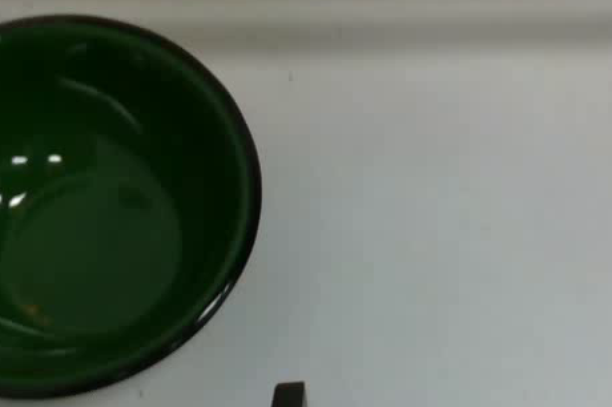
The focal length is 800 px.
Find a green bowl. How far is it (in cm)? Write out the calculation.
Pixel: (73, 205)
Endpoints: (94, 17), (94, 389)
Size in the image = 389 − 17 = 372 px
Physical size ≈ 14.1 cm
Depth = focal length × physical size / size in the image = 800 × 14.1 / 372 = 30.3 cm
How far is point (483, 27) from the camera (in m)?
0.385
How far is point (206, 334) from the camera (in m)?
0.331
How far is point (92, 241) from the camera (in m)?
0.332
